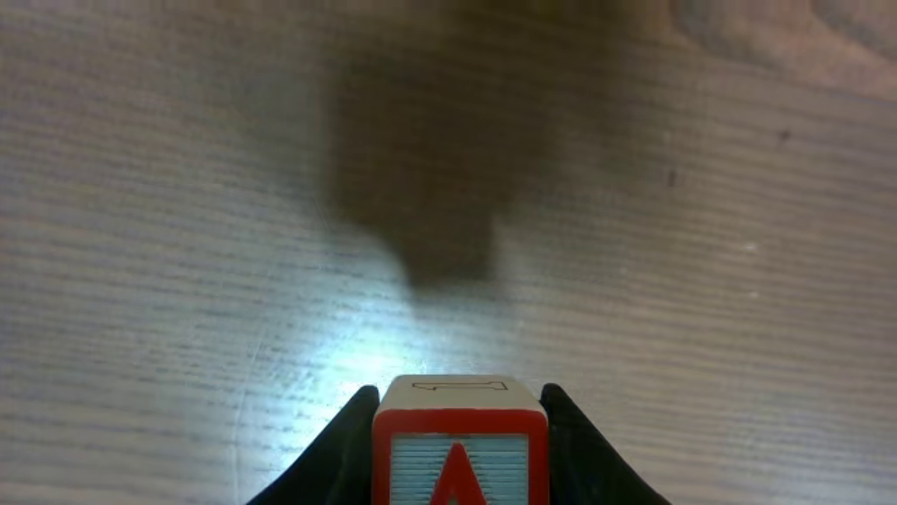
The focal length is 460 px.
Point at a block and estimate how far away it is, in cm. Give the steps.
Location: (459, 422)
Edges: (373, 440), (547, 440)
Size in the image = 547 - 373 = 174 px
Physical size ≈ 2.7 cm
Depth = focal length · physical size / size in the image = 460 · 2.7 / 174 = 7.1 cm
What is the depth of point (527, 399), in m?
0.078
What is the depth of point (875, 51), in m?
0.136
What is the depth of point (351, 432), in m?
0.075
